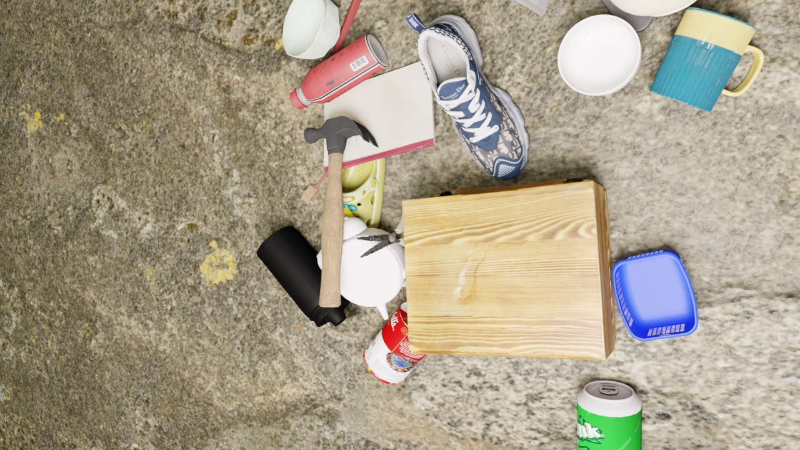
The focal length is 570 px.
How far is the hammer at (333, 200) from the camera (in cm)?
91.5
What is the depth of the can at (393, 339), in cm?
97.4
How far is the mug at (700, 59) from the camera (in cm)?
71.0
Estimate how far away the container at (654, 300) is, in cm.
78.6
